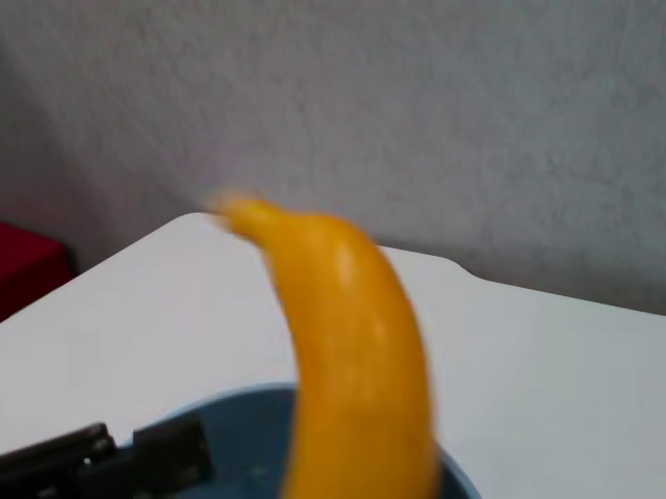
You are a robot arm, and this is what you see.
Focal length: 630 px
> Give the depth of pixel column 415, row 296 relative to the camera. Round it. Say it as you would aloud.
twenty-four inches
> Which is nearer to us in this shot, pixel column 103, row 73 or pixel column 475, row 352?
pixel column 475, row 352
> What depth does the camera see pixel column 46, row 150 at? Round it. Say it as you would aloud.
forty-two inches
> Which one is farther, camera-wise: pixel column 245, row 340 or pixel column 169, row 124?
pixel column 169, row 124
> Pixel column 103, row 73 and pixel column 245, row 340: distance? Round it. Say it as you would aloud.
eighteen inches
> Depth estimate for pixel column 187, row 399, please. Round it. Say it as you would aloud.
twenty-one inches
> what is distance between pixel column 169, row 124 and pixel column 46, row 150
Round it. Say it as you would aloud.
fourteen inches
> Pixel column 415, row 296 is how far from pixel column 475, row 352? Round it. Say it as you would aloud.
four inches
